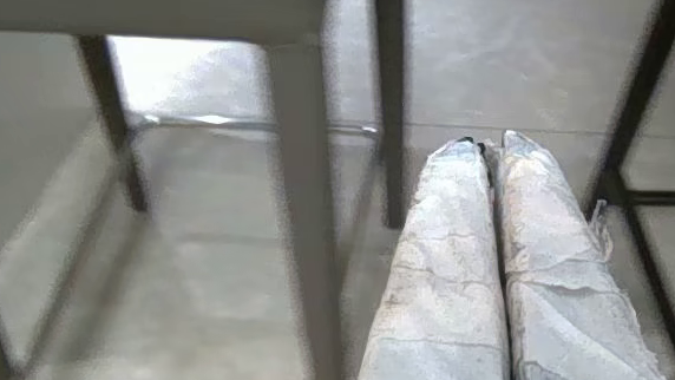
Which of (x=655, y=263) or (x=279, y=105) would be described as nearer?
(x=279, y=105)

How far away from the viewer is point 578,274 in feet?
0.321

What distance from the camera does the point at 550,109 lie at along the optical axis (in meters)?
1.381

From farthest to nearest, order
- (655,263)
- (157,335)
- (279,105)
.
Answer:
(157,335) > (655,263) > (279,105)

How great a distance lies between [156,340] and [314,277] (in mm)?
456

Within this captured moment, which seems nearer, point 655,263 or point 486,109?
point 655,263

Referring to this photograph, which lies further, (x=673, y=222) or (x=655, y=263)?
(x=673, y=222)

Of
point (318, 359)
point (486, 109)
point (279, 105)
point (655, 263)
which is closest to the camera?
point (279, 105)

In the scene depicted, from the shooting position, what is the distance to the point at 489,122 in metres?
1.361

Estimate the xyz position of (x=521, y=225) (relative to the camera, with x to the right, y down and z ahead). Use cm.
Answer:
(2.7, 0.5, 10.8)

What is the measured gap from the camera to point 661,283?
0.812 m

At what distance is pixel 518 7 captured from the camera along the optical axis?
169.9 cm

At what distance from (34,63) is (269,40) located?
82.6 cm

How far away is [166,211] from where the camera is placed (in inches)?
47.49

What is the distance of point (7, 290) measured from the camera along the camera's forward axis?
1098mm

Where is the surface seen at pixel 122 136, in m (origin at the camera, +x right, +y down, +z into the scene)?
(-0.291, -0.075, 1.103)

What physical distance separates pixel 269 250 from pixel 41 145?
40.3 centimetres

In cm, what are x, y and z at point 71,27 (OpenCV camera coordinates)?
(-16.7, -10.4, 51.4)

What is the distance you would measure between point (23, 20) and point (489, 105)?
1.010m

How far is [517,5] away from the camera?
67.29 inches

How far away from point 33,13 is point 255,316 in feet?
1.967

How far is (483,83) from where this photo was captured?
145.9 centimetres

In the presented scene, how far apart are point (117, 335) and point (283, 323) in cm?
21.3
